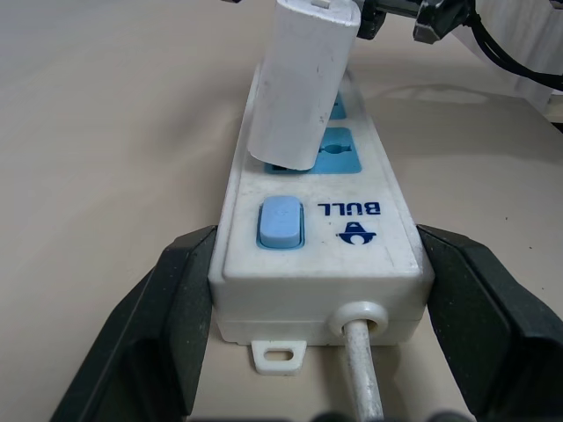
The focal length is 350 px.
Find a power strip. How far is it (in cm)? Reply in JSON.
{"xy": [319, 251], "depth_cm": 9.2}
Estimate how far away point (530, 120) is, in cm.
22.5
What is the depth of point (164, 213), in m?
0.149
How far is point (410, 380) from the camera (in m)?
0.098
